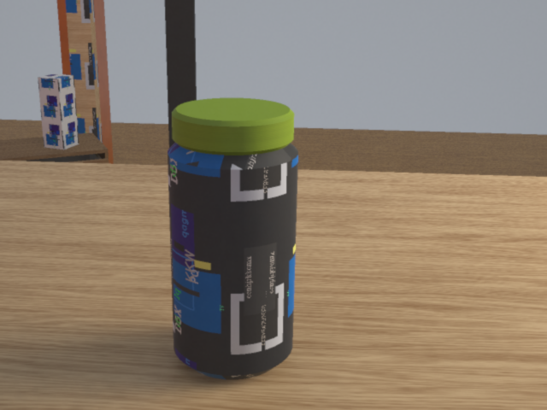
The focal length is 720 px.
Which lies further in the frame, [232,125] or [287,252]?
[287,252]

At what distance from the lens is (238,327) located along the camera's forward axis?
33.0 cm

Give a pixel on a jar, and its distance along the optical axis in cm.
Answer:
[232,235], 31.5 cm

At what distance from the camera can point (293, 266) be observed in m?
0.345

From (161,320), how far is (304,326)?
0.080 m

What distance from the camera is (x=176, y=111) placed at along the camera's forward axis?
32.0cm

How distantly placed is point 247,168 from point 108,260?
7.99 inches

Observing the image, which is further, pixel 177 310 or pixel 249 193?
pixel 177 310

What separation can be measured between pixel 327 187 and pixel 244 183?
333 mm

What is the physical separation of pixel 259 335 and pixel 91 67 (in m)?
2.183

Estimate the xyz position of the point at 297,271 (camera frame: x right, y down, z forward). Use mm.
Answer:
(15, 43, 466)

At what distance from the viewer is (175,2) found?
8.641 feet

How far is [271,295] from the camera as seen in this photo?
1.090ft

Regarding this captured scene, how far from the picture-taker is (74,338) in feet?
1.248

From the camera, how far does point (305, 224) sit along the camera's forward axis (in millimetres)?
548

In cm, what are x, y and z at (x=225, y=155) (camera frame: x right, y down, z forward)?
(-2.1, -2.1, 30.8)

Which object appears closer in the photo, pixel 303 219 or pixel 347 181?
pixel 303 219

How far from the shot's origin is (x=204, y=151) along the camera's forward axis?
30.9 centimetres
